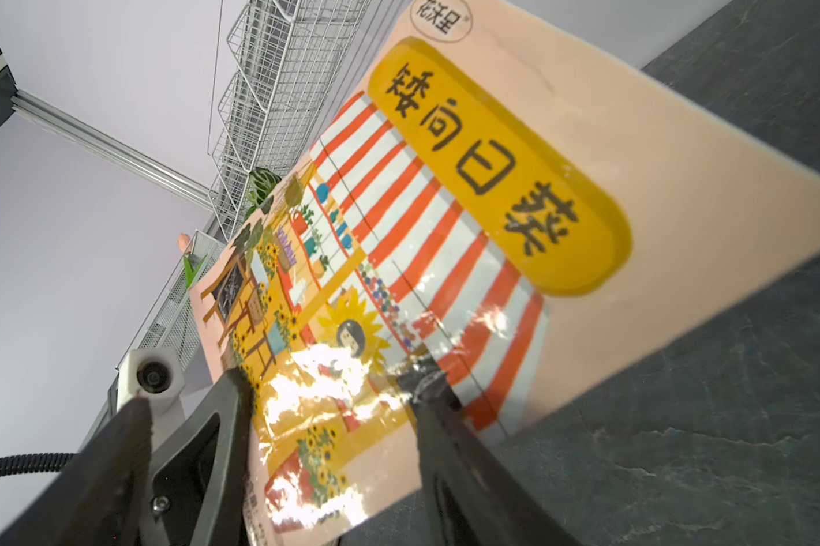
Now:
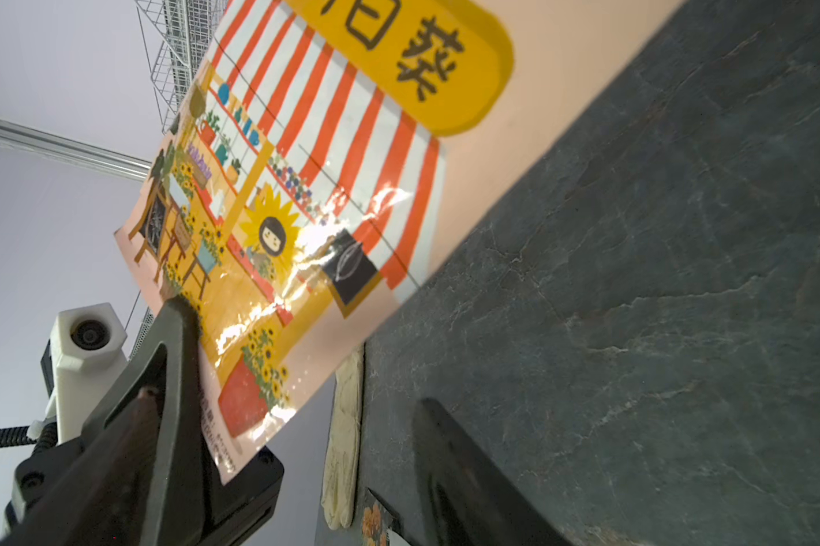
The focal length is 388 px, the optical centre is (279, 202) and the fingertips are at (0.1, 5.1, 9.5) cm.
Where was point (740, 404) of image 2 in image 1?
out of view
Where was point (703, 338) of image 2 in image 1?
[734, 482]
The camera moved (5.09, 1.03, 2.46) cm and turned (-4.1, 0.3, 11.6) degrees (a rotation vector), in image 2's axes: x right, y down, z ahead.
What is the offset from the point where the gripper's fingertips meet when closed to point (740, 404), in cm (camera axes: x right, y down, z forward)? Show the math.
Match in image 1: out of view, so can't triangulate
Depth by eye ≈ 15.3 cm
Right of the camera ≈ 18.2 cm
Down from the camera ≈ 7.5 cm
Offset = (right, down, depth) - fingertips = (18.2, 7.5, 15.3) - (0.1, 5.1, 9.5) = (18.1, 2.4, 5.8) cm
Between the fingers? no
